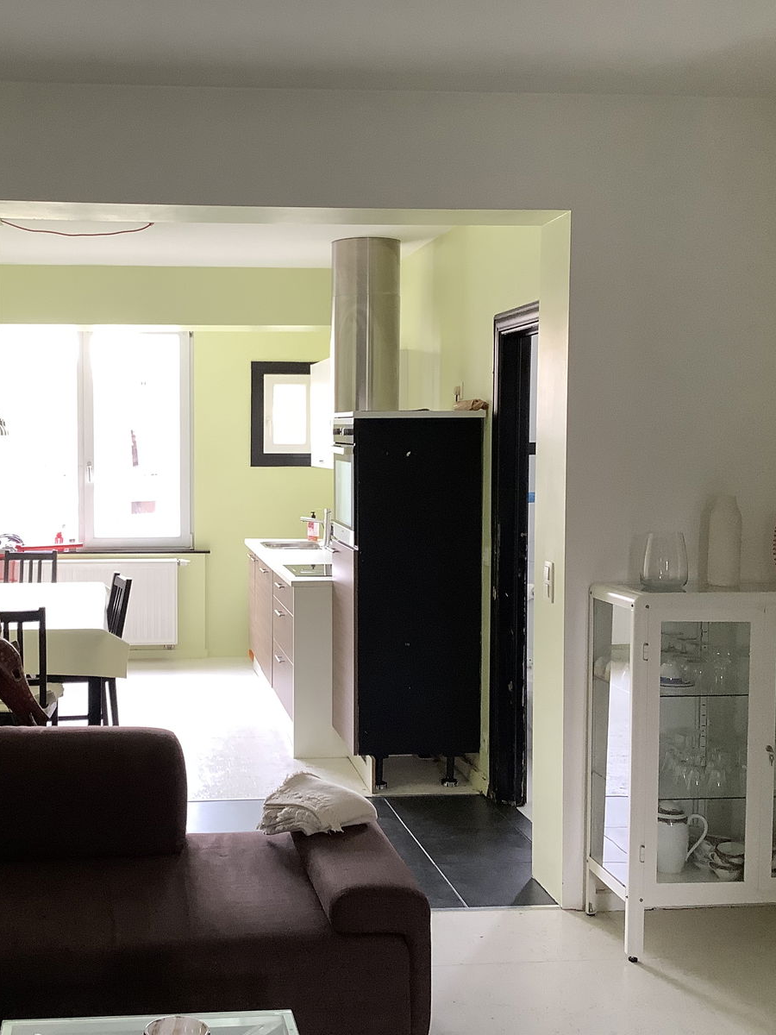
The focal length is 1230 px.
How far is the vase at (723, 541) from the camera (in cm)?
402.2
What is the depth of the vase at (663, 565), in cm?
399.5
